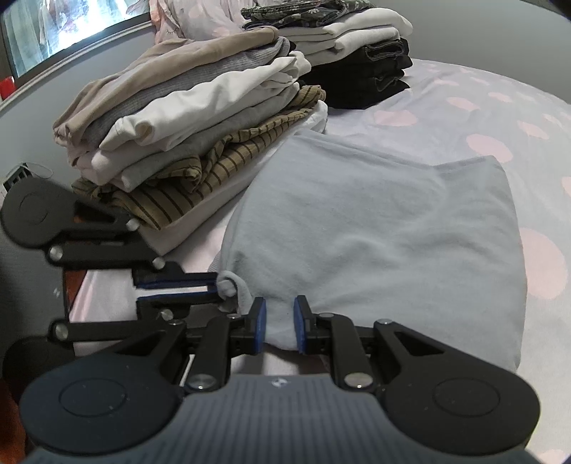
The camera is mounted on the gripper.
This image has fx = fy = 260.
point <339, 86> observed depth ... 0.372 metres.
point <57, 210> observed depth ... 0.105 metres.
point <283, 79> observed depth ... 0.256 metres.
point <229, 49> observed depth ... 0.211 metres.
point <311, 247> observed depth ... 0.156 metres.
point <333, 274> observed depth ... 0.145 metres.
